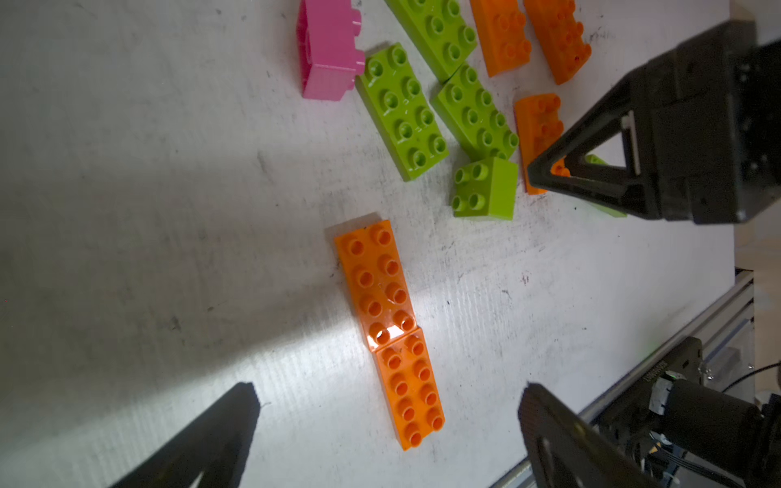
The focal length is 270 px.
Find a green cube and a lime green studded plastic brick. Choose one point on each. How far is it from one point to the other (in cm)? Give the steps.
Green cube: at (486, 180), depth ≈ 15.3 cm
Lime green studded plastic brick: at (465, 107), depth ≈ 16.6 cm
Offset across the image ≈ 4.5 cm
Depth offset = 16.6 - 15.3 = 1.3 cm
Total distance = √(offset across the image² + depth offset²) = √(4.5² + 1.3²) = 4.7 cm
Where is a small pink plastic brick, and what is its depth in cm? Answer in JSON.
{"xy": [329, 21], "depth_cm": 11.1}
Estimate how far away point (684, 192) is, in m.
0.129
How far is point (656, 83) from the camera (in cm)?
13.0
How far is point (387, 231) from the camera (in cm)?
14.5
